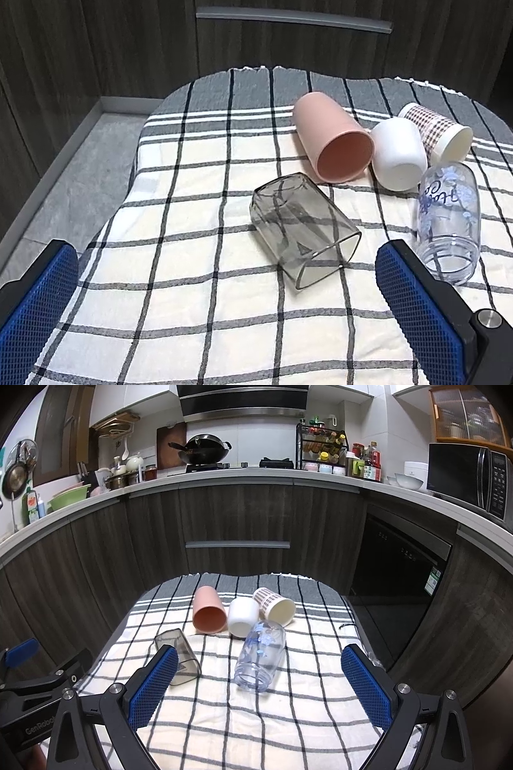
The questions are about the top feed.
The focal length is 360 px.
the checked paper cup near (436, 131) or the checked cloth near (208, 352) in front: The checked cloth.
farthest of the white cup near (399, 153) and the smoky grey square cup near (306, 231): The white cup.
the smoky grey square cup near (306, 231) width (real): 0.07 m.
